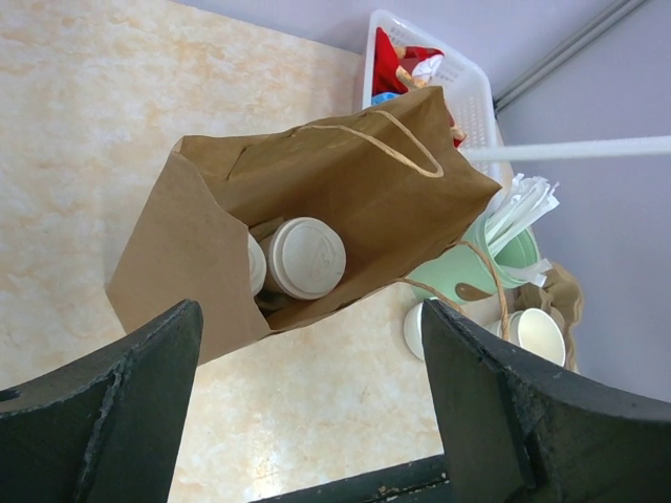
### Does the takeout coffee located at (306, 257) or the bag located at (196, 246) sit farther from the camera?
takeout coffee

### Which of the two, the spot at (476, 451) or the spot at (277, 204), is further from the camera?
spot at (277, 204)

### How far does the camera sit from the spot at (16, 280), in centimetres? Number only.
44.3

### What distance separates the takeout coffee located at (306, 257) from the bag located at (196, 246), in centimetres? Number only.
10.9

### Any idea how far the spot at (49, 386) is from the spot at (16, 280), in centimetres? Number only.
46.0

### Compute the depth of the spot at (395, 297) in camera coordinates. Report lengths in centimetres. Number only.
69.5

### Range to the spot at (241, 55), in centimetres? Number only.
71.0

